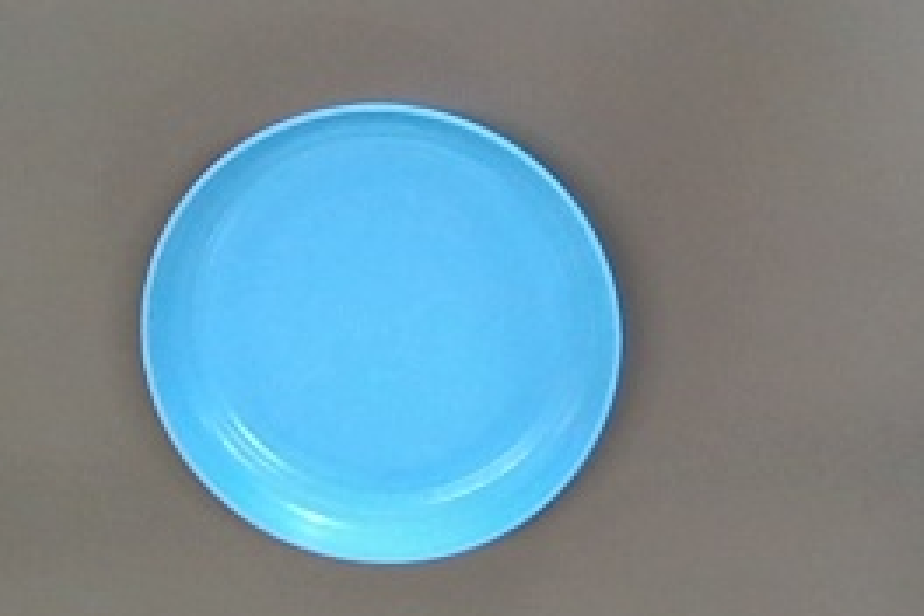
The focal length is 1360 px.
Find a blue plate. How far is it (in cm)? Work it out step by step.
Pixel: (383, 302)
Edge pixels: (145, 334), (621, 334)
Size in the image = 621 - 145 = 476 px
Actual size: about 20.0 cm
Depth = focal length * actual size / size in the image = 1360 * 20.0 / 476 = 57.1 cm
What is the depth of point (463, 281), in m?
0.570
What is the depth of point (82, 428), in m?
0.601
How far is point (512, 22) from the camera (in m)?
0.547
